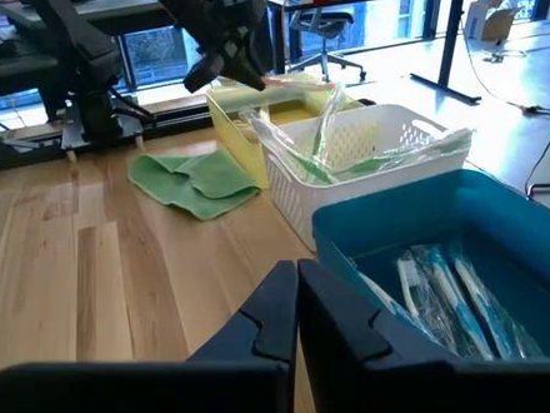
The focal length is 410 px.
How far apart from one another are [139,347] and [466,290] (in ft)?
0.92

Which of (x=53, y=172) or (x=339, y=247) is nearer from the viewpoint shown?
(x=339, y=247)

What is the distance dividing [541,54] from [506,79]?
2.909ft

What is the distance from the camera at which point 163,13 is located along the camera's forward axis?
42.19 inches

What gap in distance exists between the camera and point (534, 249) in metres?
0.36

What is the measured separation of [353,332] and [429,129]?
1.464 feet

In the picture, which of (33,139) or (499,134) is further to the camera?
(499,134)

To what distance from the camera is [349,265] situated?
0.31m

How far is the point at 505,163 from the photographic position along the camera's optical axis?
2184 millimetres

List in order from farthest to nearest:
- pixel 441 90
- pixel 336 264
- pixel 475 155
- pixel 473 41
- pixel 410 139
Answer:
pixel 473 41 → pixel 441 90 → pixel 475 155 → pixel 410 139 → pixel 336 264

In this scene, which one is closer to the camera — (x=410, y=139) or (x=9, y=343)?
(x=9, y=343)

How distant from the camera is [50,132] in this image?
2.334 feet

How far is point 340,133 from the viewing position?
19.82 inches

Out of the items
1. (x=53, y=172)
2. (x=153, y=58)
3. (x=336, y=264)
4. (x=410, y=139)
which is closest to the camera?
(x=336, y=264)

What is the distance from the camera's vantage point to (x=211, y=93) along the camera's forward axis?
0.69m

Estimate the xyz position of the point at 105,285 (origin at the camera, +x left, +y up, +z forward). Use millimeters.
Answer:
(167, -78, 392)

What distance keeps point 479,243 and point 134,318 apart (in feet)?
1.11

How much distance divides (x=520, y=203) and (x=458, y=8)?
3.07 meters

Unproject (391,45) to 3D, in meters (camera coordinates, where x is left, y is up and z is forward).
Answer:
(-1.188, 1.638, 4.137)

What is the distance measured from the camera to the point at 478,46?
4.03 metres

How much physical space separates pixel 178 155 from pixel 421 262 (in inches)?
15.42

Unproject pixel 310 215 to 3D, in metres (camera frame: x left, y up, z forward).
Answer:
(-0.033, -0.009, 0.385)

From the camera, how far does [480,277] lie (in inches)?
14.59
